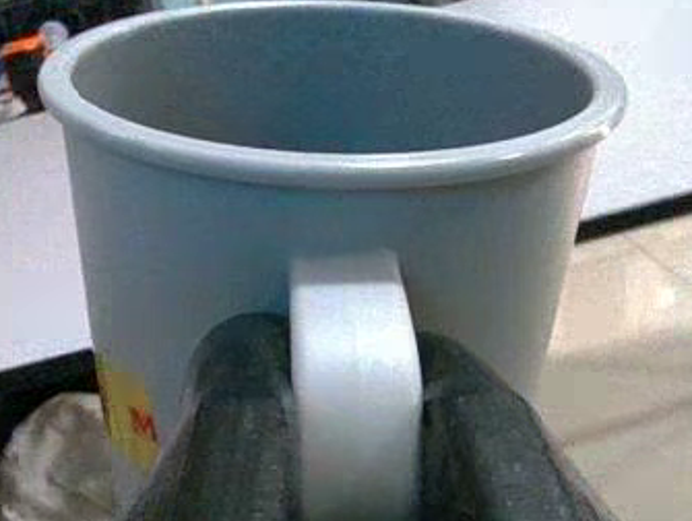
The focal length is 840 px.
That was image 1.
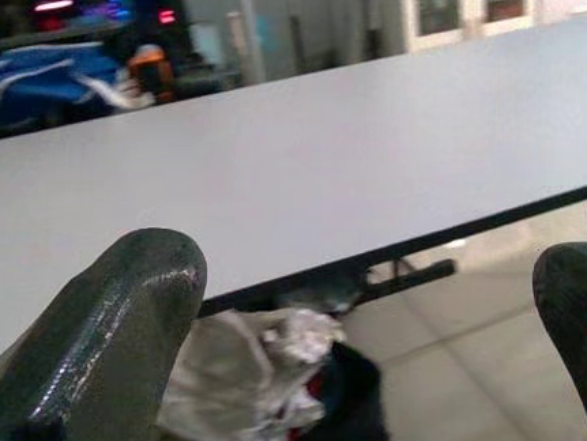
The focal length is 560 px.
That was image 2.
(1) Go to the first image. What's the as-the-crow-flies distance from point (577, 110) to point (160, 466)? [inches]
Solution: 3.2 in
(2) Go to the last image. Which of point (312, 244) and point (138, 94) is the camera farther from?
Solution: Point (138, 94)
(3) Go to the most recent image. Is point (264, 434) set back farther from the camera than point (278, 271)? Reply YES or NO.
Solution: YES
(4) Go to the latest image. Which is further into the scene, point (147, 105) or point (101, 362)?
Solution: Point (147, 105)
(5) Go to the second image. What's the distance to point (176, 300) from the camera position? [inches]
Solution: 3.6 in
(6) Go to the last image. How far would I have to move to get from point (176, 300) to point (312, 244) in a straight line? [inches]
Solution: 13.4 in
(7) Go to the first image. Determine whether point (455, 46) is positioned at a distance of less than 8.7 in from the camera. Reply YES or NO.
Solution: YES
